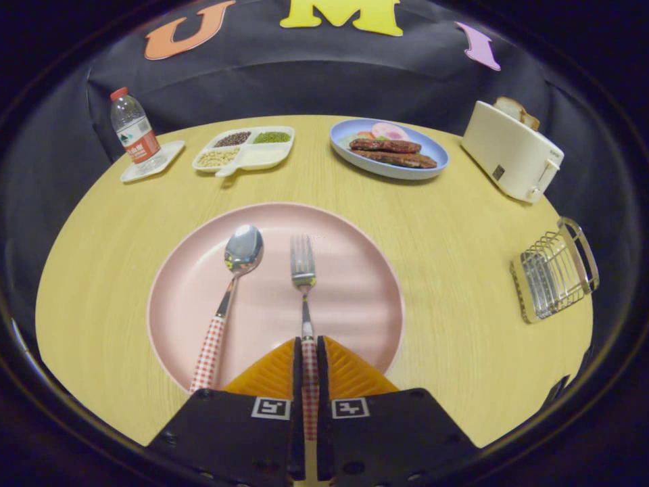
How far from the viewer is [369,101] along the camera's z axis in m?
0.50

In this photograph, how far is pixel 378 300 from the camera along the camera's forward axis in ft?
0.56

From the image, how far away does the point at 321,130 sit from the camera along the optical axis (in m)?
0.40

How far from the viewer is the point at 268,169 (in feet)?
0.97

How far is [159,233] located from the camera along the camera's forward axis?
21.5 centimetres

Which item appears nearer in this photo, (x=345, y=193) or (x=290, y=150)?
(x=345, y=193)

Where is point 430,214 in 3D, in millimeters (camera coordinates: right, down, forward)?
(136, -43, 254)

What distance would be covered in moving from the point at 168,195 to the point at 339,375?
336 mm

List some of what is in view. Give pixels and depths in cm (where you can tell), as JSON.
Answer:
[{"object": "fork", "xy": [302, 270], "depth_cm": 19.0}, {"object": "pink plate", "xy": [360, 284], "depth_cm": 18.2}, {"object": "spoon", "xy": [232, 291], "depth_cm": 17.0}, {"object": "toaster", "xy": [513, 159]}, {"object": "water bottle", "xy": [135, 134]}, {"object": "wire cutlery holder", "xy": [553, 270]}]

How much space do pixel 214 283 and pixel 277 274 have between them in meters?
0.06

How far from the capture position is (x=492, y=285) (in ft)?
0.62

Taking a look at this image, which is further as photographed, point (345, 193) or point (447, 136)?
point (447, 136)

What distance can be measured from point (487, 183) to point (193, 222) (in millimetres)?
500

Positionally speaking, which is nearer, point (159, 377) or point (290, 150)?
point (159, 377)

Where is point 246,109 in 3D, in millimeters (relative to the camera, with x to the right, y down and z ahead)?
(-224, -459, 497)

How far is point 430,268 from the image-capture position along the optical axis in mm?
205

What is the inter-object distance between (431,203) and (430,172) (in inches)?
2.05

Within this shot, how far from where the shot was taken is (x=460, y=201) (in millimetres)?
275
